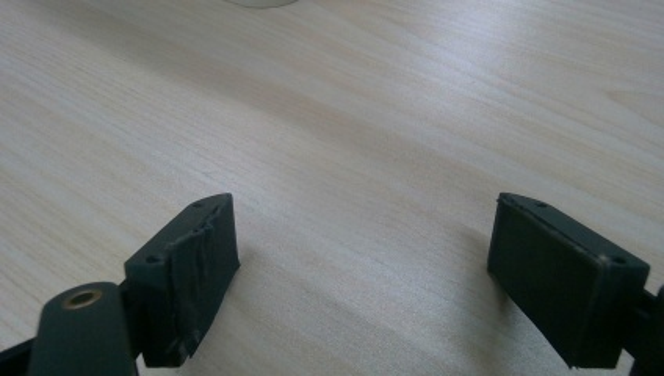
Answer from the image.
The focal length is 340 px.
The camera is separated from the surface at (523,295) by 7.8 cm.
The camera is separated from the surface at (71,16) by 16.7 cm.
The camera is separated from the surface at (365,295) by 10.3 cm.
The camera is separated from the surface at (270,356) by 9.5 cm.
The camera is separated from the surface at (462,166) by 12.4 cm.
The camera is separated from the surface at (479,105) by 13.8 cm.
